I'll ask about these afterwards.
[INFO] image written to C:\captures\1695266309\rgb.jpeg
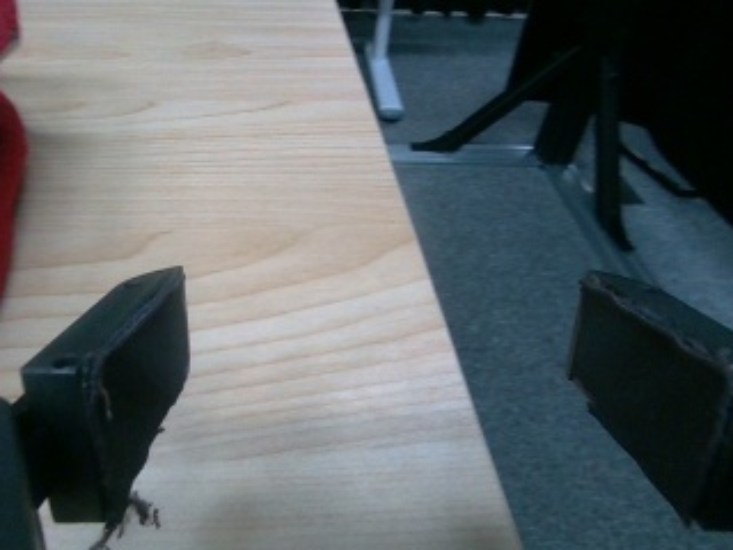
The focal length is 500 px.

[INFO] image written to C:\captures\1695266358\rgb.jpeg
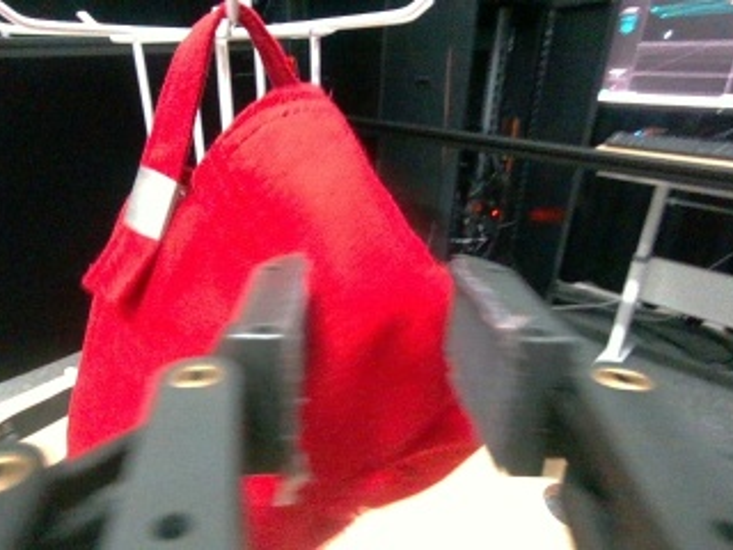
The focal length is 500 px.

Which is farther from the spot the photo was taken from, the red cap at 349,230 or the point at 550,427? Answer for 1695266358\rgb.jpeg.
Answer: The red cap at 349,230 is the farther one.
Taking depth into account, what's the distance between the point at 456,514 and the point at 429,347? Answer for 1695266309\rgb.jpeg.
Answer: 1.9 inches or so.
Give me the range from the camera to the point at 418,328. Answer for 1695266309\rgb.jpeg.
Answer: Estimated at 6.2 inches.
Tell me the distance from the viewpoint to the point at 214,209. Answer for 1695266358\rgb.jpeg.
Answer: Looks like 5.3 inches.
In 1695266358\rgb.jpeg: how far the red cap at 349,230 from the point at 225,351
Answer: Somewhere around 1.9 inches.
